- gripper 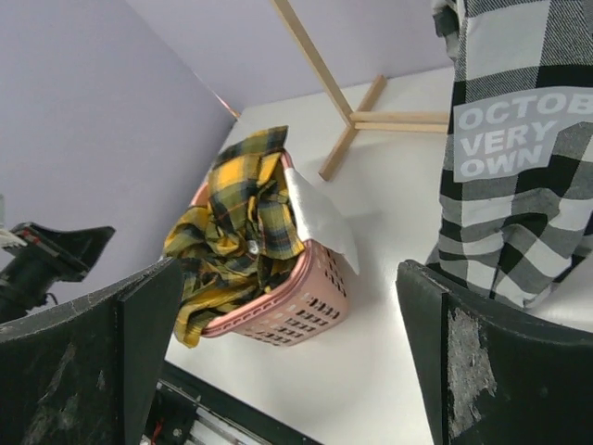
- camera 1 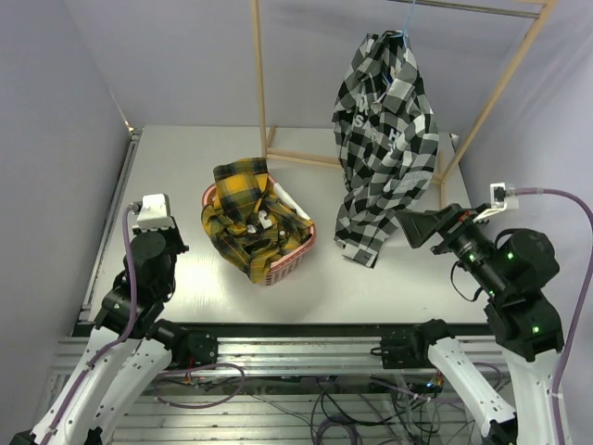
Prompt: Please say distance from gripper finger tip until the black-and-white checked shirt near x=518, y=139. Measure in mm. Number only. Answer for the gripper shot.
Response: 179

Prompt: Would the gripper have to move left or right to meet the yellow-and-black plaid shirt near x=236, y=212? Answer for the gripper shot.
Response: left

